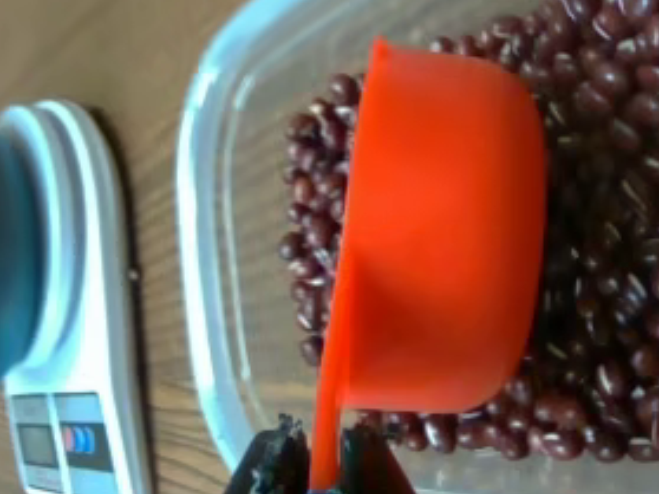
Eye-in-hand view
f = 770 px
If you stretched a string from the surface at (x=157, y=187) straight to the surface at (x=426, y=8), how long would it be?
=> 23.5 centimetres
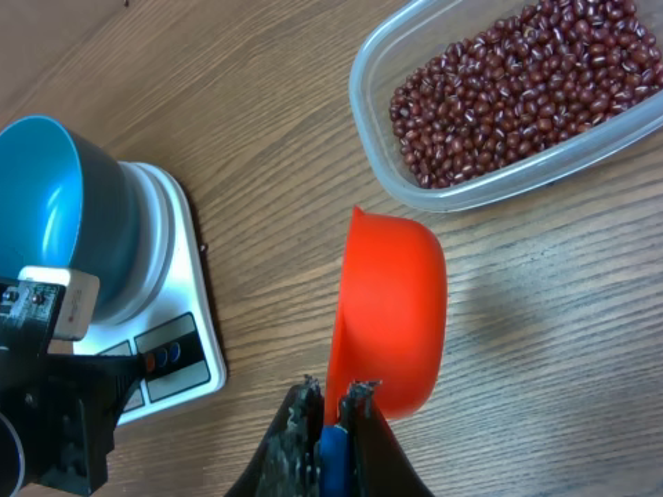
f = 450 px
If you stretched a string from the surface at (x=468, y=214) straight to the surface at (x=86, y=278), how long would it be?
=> 24.0 centimetres
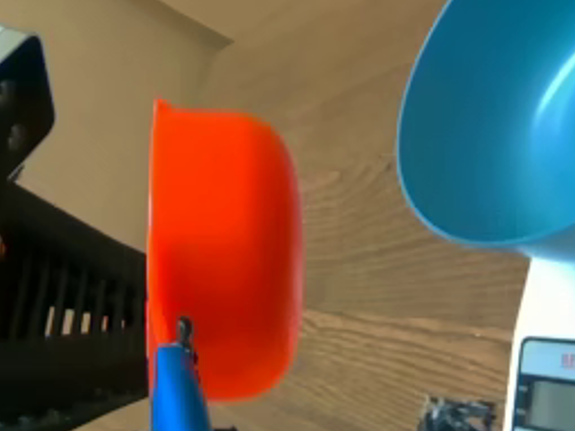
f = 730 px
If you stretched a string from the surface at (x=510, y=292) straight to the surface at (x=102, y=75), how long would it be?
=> 71.7 centimetres
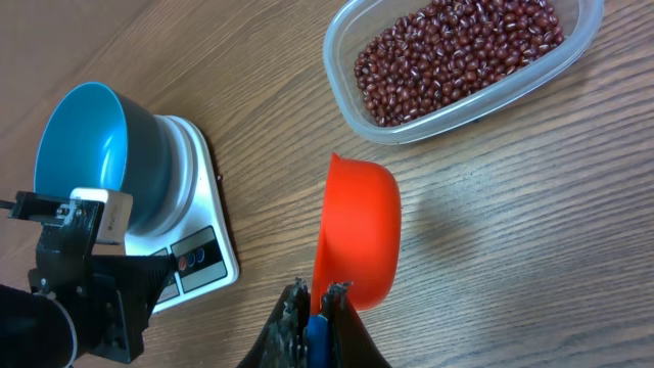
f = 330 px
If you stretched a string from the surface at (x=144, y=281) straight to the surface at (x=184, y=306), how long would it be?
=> 13.5 centimetres
